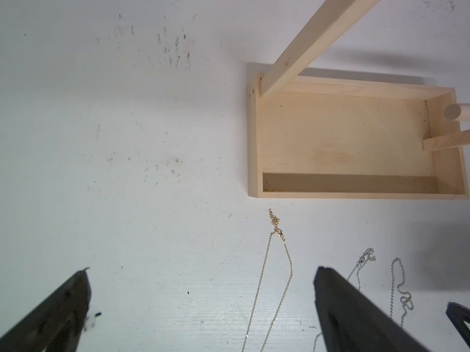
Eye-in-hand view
What's the planar correction from the current tool axis to the low dowel located at (458, 112) (m)?

0.222 metres to the right, then 0.021 metres up

Quick sanity check: is the jewelry display stand located at (344, 138) closer than 0.1 metres to the end effector tips?

no

The low dowel located at (458, 112): still ahead of the fingertips after they advance 0.2 metres in the direction they face?

no

